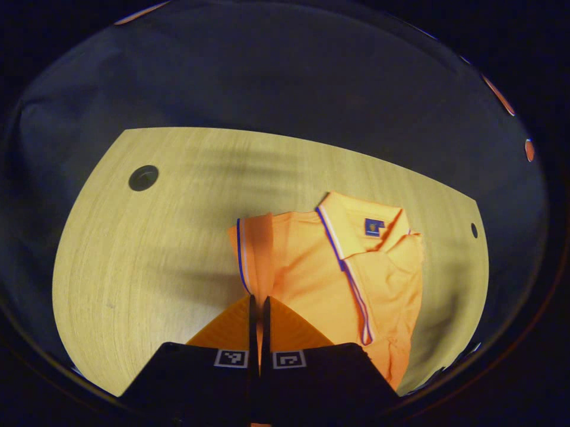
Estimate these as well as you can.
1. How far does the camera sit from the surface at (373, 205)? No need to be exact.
about 30 centimeters
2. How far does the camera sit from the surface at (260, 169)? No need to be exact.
about 31 centimeters
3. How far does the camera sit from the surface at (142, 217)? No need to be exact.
about 23 centimeters
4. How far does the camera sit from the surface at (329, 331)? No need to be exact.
about 20 centimeters
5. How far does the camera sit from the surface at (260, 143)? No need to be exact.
about 34 centimeters
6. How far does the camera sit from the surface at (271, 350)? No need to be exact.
about 7 centimeters
